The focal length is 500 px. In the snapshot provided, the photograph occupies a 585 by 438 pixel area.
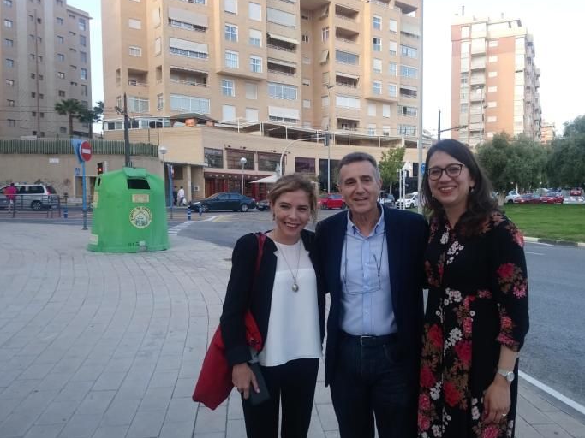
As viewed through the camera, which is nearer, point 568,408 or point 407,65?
point 568,408

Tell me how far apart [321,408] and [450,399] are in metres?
1.84

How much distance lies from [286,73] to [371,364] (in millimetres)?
57600

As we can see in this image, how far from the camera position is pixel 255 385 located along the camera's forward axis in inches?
91.6

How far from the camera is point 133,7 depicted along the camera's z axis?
167 ft

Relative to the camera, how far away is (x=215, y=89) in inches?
2042

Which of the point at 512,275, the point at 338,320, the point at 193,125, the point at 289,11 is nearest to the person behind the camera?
the point at 512,275

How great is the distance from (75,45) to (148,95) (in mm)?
30769

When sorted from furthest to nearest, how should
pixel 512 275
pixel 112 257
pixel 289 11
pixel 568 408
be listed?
pixel 289 11 → pixel 112 257 → pixel 568 408 → pixel 512 275

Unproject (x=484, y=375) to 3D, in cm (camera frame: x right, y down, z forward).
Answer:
(79, 65, 201)

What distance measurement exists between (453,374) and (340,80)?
61572 millimetres

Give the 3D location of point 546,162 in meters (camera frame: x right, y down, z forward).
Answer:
(20.74, -4.60, 39.33)

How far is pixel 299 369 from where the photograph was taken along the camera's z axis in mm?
2432

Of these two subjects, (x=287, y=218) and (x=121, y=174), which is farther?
(x=121, y=174)

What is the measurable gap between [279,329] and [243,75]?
2082 inches

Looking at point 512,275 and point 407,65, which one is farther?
point 407,65

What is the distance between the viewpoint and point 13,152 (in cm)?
4221

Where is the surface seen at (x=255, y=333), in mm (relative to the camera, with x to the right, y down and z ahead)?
(-165, 526, 2353)

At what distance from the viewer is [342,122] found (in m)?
61.7

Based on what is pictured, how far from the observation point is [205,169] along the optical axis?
4614 cm

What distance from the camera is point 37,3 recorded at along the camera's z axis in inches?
2706

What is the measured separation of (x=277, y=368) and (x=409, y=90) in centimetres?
6790

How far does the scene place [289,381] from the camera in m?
2.42
